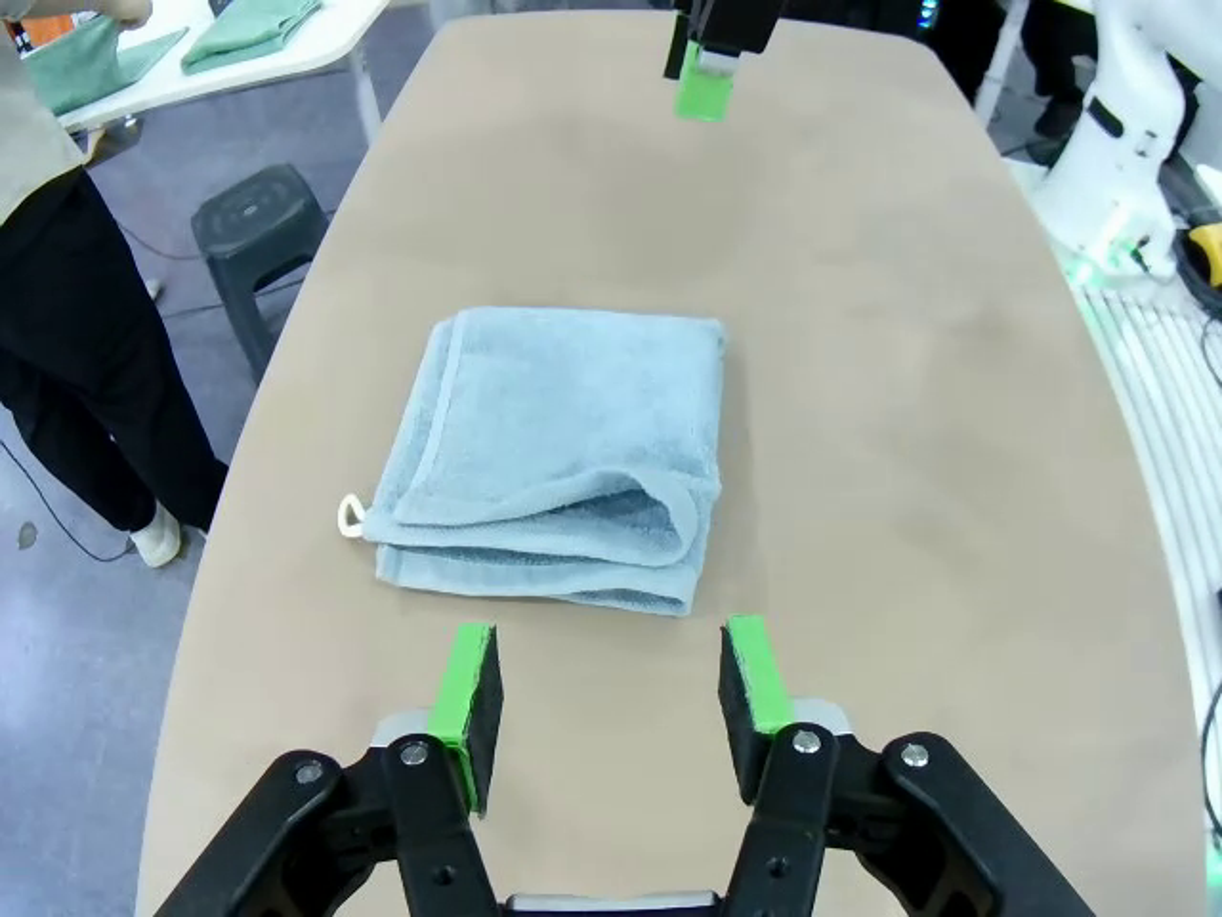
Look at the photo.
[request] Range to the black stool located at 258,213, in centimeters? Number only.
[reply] 124.5
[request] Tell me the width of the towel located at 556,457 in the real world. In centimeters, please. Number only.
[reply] 18.4
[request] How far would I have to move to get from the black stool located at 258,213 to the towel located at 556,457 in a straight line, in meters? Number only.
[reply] 1.229
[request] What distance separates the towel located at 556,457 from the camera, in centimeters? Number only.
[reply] 38.3
